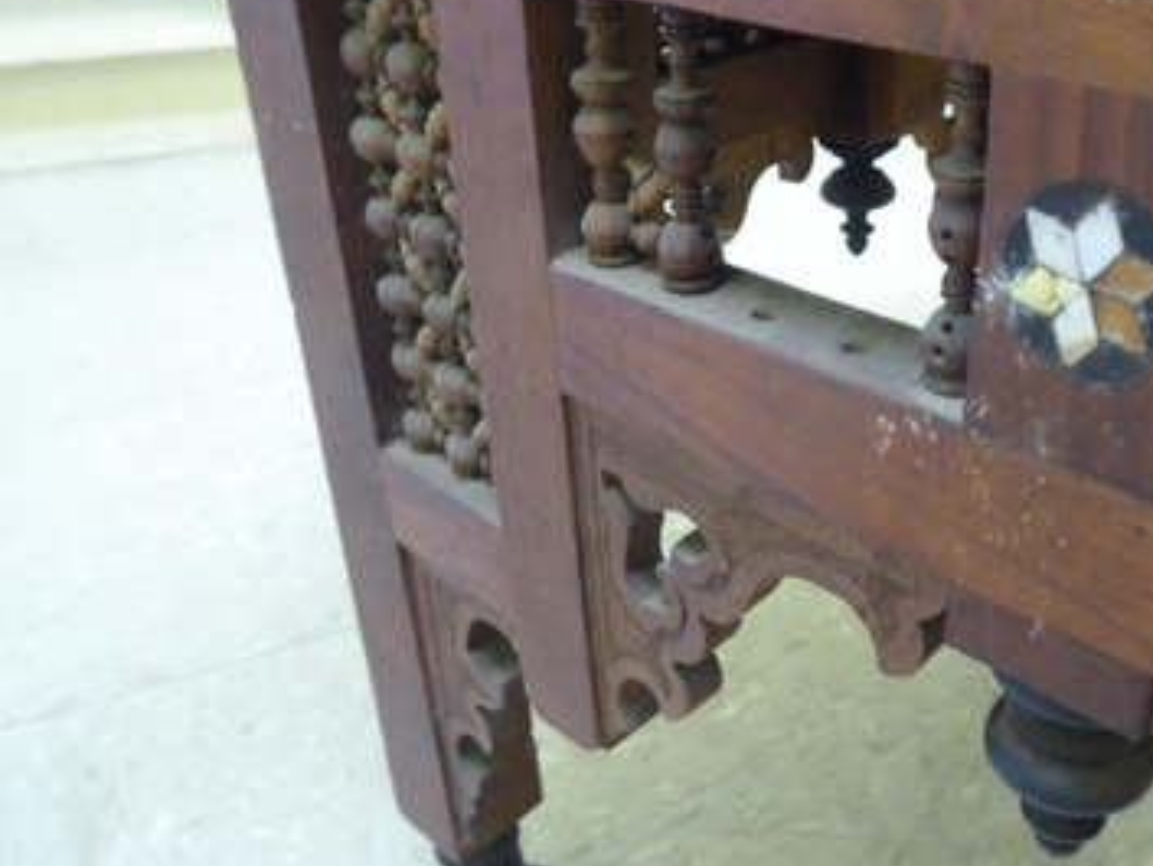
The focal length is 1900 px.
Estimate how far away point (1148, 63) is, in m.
0.351
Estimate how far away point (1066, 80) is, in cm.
36.2
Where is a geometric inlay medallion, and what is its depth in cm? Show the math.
Position in the image: (1092, 282)
Endpoints: (1050, 187), (1138, 377)
Size in pixels = √((1138 - 1050)² + (377 - 187)²) = 209 px
Physical size ≈ 4.1 cm
Distance = focal length × physical size / size in pixels = 1900 × 4.1 / 209 = 37.3 cm
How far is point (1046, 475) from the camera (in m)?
0.402
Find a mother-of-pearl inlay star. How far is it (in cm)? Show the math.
Position in the image: (1086, 282)
Endpoints: (1046, 214), (1138, 354)
Size in pixels = √((1138 - 1046)² + (354 - 214)²) = 168 px
Physical size ≈ 3.3 cm
Distance = focal length × physical size / size in pixels = 1900 × 3.3 / 168 = 37.3 cm
